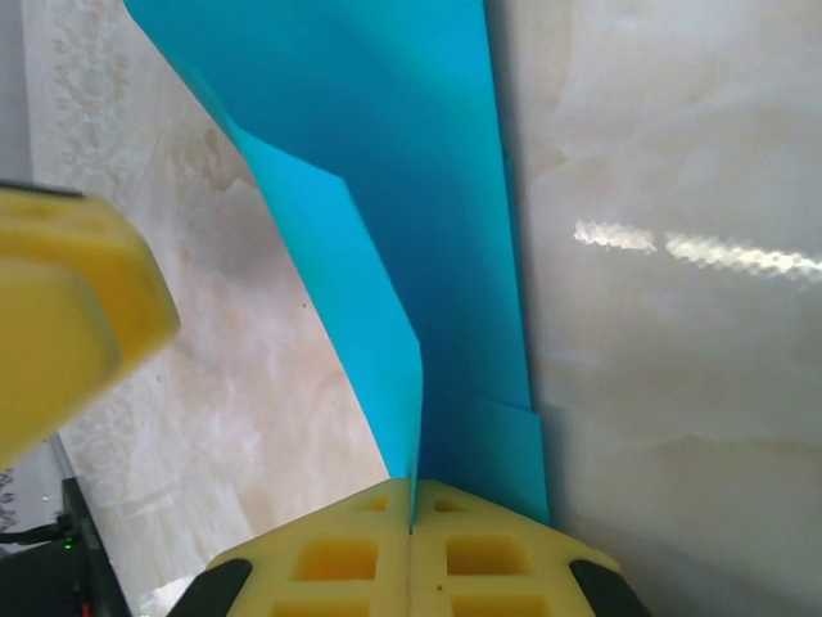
Q1. How far do the arm's fingertips sit from the part-folded teal paper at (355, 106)?
A1. approx. 7.5 cm

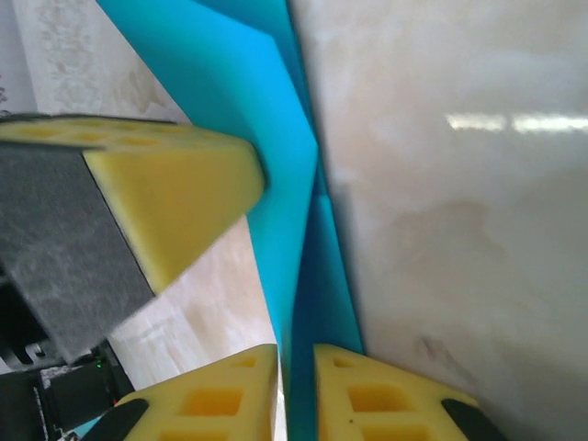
Q2. How far do the arm's fingertips sit from the part-folded teal paper at (223, 55)?
A2. approx. 8.1 cm

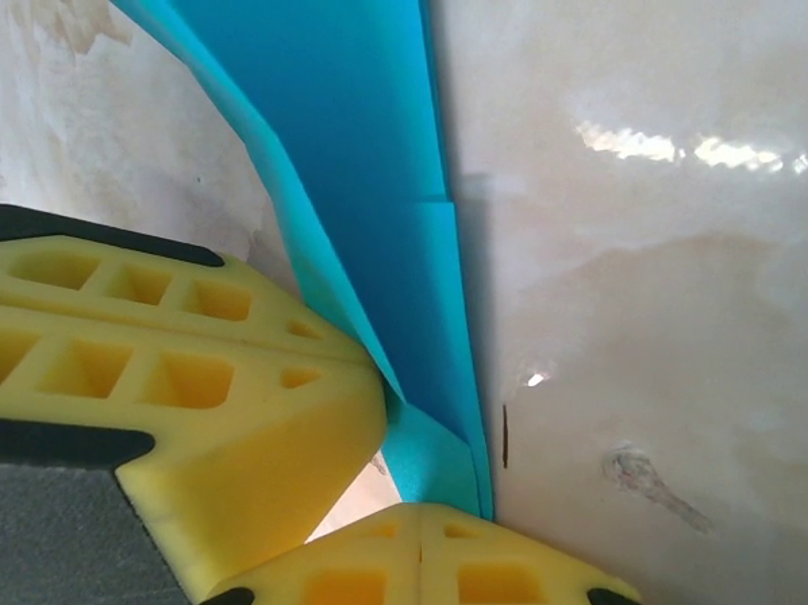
Q3. How far do the arm's fingertips sit from the part-folded teal paper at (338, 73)?
A3. approx. 7.4 cm

